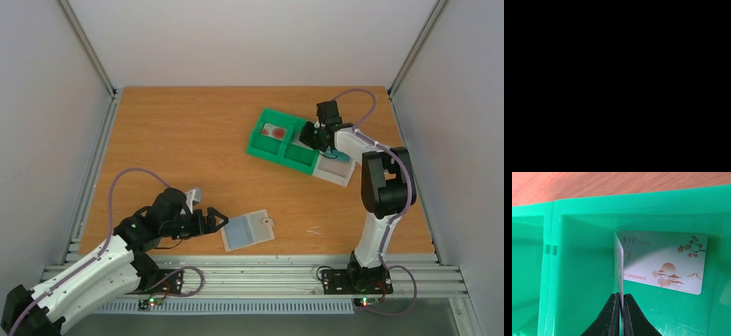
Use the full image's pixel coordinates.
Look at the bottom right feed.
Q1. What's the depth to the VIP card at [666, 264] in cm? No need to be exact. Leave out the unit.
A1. 13

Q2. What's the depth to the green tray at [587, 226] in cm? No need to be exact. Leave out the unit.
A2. 11

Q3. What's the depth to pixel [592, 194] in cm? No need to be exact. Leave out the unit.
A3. 18

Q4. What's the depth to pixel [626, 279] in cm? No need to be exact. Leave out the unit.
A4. 15

